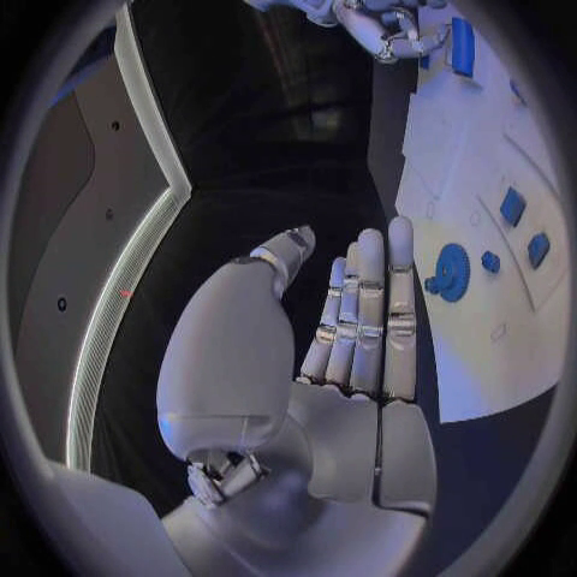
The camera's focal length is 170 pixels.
- the surface at (421, 259) distance from viewpoint: 0.236 m
- dist the surface at (433, 303) to the surface at (421, 259): 0.073 m
- measured distance the surface at (432, 299) to the surface at (158, 273): 1.497 m
- the surface at (417, 190) to the surface at (428, 285) dist: 0.147 m
- the surface at (158, 273) distance to camera: 1.018 m
